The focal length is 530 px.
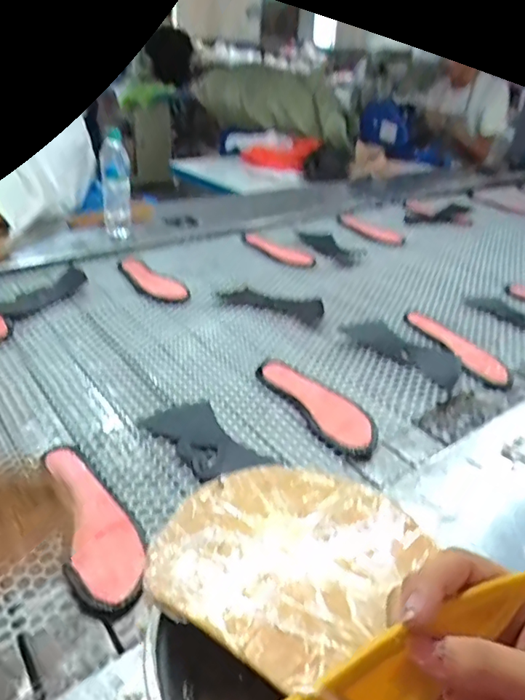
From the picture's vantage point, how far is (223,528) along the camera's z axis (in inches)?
17.46

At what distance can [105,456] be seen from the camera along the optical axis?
2.115 ft

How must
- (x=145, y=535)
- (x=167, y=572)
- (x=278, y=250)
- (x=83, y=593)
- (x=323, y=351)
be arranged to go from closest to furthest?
(x=167, y=572)
(x=83, y=593)
(x=145, y=535)
(x=323, y=351)
(x=278, y=250)

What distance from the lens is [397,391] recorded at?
2.543 ft

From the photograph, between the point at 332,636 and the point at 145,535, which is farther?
the point at 145,535

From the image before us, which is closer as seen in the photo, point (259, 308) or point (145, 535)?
point (145, 535)

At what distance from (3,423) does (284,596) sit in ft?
1.522

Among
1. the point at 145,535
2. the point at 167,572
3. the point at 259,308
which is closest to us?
the point at 167,572

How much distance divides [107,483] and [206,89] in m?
2.172

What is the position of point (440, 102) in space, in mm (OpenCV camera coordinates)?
(857, -1193, 2530)

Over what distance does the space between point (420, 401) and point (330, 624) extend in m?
0.436

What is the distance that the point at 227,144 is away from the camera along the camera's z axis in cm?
202.2

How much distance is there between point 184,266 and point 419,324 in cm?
50.4

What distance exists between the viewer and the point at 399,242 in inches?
52.07

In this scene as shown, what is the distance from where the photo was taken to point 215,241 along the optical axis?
127.7cm

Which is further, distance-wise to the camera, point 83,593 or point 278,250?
point 278,250

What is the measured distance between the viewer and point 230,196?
1817 mm

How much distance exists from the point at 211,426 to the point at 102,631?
10.87 inches

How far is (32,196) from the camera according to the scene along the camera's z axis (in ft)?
3.876

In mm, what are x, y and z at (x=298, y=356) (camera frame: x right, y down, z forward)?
(59, 11, 859)

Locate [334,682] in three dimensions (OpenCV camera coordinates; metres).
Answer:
(0.029, 0.134, 0.213)

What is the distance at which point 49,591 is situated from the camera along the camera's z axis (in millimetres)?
488

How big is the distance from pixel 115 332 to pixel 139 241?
0.403 metres
